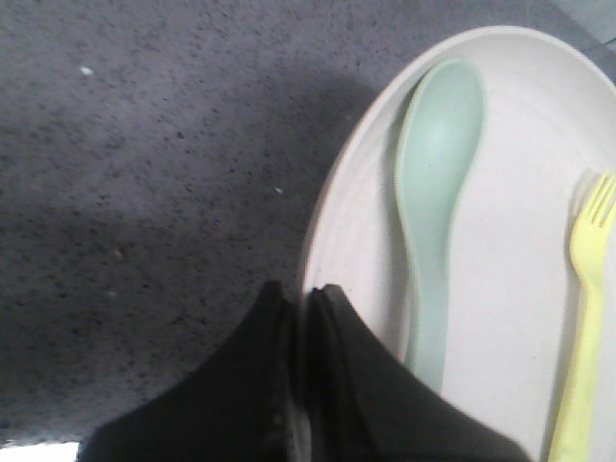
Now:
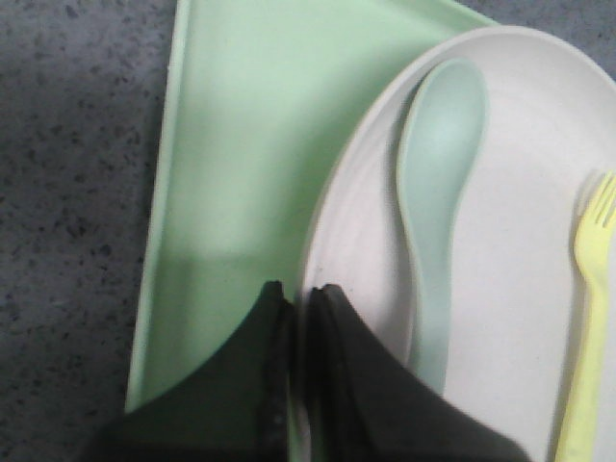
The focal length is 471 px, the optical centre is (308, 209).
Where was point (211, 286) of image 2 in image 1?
hidden
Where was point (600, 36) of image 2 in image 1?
hidden
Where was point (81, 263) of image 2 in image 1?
hidden
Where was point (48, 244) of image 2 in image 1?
hidden
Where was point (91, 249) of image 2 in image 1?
hidden
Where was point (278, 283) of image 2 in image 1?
on the gripper
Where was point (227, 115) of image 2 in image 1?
hidden
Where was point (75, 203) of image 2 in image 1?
hidden
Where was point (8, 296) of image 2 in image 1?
hidden
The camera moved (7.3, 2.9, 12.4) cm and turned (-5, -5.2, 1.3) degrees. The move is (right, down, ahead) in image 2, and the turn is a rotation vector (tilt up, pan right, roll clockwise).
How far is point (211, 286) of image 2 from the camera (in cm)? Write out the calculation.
In image 1: hidden, so can't triangulate
Estimated depth ≈ 14.4 cm
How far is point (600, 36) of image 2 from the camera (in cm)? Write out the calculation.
In image 1: hidden, so can't triangulate
Estimated depth ≈ 28.7 cm
